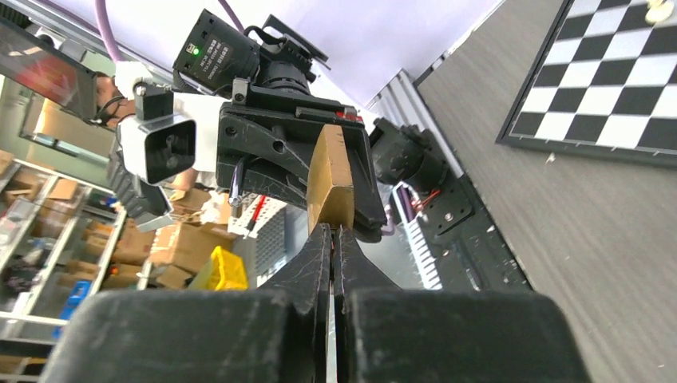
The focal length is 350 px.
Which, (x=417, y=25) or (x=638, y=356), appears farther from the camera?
(x=417, y=25)

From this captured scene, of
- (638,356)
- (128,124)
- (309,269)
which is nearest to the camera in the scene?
(309,269)

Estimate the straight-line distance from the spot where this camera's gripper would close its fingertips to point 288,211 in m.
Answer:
0.763

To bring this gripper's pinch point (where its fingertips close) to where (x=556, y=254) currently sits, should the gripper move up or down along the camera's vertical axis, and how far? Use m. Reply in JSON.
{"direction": "down", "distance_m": 0.052}

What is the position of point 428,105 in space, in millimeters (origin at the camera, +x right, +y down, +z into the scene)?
(165, -163, 647)

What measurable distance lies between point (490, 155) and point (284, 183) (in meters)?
0.373

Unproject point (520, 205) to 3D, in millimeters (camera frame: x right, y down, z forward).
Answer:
(228, 16, 435)

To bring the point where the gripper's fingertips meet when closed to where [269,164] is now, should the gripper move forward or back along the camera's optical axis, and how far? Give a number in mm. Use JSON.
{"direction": "forward", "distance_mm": 87}

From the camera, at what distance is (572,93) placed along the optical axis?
417 millimetres

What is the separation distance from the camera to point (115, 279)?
10.091ft

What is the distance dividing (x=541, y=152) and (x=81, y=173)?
14.041ft

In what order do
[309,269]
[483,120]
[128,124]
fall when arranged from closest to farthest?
[309,269] < [128,124] < [483,120]

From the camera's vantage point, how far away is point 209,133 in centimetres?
24.3

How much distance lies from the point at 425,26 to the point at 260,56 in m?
0.487

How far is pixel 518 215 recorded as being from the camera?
1.416 ft

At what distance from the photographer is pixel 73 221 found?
316.3 centimetres

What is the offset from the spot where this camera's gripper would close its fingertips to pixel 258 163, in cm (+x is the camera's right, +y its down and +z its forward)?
(-5.3, -3.7, 8.5)

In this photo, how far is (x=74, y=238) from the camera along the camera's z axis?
312.6 cm

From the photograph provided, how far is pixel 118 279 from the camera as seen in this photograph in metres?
3.082

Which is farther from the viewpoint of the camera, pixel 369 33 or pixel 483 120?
pixel 369 33

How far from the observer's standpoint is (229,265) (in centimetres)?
277.1

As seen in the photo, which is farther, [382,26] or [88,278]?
[88,278]

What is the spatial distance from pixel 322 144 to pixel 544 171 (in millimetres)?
373

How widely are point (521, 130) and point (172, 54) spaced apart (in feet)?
2.037

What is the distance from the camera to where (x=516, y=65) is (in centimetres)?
52.1

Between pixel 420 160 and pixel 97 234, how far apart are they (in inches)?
145.51

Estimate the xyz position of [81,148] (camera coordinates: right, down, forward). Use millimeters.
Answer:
(-2664, -458, 3506)
